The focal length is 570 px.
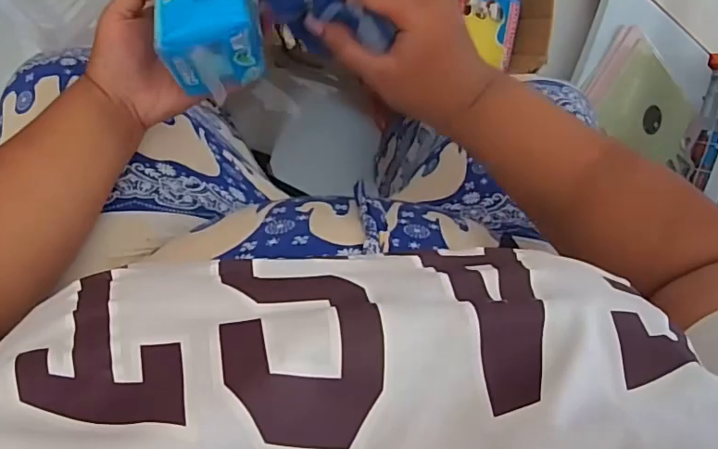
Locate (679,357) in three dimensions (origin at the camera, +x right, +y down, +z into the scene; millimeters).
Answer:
(121, 50, 183)

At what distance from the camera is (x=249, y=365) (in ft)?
0.55

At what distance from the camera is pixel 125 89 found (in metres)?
0.37

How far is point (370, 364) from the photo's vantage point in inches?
7.01

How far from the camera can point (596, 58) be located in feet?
3.24

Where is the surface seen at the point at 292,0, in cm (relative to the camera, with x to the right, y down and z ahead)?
(-3.7, -13.5, 32.5)

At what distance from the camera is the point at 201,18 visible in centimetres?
32.4

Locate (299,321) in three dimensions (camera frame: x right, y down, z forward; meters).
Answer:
(-0.019, 0.031, 0.183)

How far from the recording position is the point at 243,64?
363 millimetres

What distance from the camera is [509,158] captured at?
1.192 feet

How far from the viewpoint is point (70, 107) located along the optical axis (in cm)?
34.7

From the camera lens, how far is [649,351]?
0.18m
